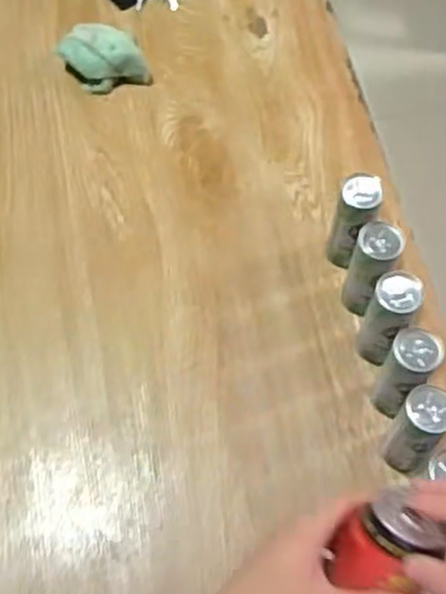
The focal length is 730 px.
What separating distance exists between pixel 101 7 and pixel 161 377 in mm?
643

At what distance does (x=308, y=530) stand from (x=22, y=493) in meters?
0.43

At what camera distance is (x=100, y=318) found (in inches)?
36.04

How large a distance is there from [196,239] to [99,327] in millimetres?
178

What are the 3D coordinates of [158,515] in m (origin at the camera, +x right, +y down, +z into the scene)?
(-0.072, 0.244, 0.797)

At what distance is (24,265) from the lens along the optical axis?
3.142 ft

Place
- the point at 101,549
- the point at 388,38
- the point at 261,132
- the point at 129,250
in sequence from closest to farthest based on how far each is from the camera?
the point at 101,549, the point at 129,250, the point at 261,132, the point at 388,38

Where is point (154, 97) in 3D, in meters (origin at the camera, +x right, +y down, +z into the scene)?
(-0.101, -0.293, 1.089)

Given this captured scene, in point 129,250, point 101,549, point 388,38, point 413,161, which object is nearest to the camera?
point 101,549

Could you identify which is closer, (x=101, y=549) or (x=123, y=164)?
(x=101, y=549)

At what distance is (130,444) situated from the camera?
0.83 m

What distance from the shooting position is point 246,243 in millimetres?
973

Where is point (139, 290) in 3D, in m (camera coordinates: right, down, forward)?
(-0.107, -0.007, 0.934)

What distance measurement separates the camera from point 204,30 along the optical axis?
1.16 meters

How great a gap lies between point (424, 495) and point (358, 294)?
0.41 meters

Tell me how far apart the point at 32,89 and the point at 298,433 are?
64.7 cm

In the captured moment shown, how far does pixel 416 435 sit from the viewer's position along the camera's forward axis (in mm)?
732

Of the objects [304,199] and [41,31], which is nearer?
[304,199]

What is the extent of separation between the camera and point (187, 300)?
930 millimetres

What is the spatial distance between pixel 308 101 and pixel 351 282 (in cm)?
34.7

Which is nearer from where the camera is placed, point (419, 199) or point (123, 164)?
point (123, 164)

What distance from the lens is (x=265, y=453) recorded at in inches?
32.80

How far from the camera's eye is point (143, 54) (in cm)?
112.3
